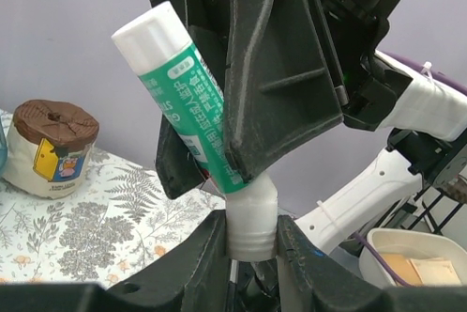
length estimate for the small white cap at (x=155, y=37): 0.7 inches
